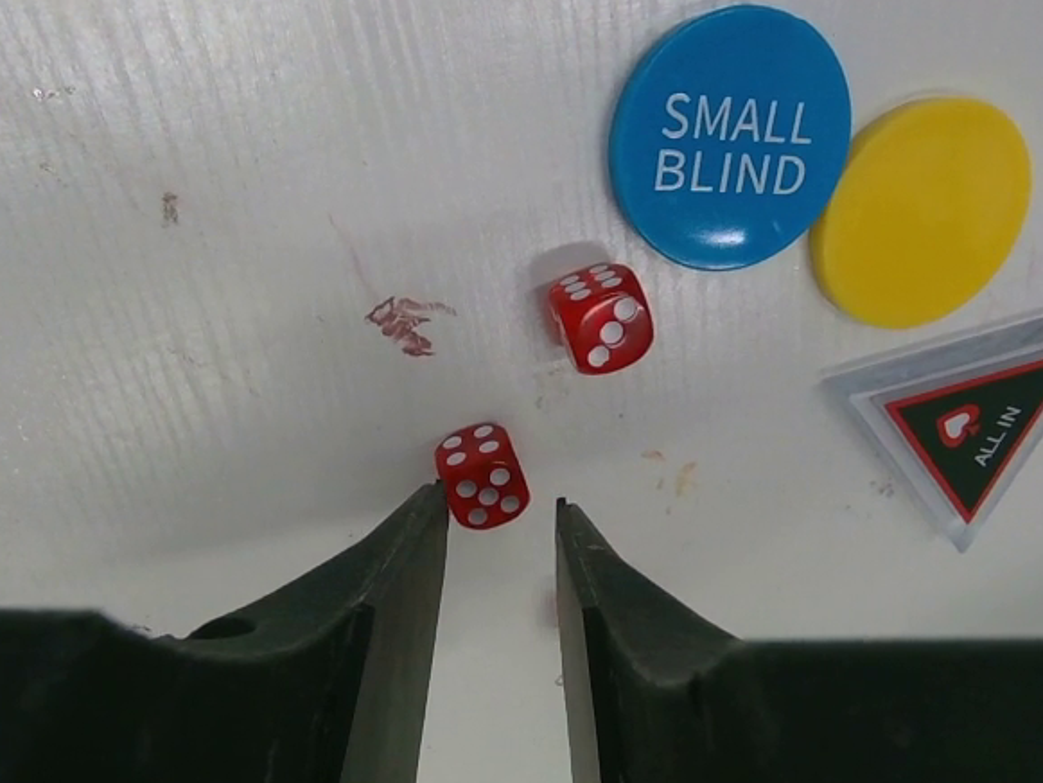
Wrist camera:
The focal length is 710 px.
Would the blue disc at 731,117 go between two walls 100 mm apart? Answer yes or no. yes
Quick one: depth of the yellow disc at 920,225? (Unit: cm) 15.5
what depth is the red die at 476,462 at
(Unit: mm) 155
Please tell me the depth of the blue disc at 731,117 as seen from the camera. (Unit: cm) 13.7
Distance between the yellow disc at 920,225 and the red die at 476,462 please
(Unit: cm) 11.2
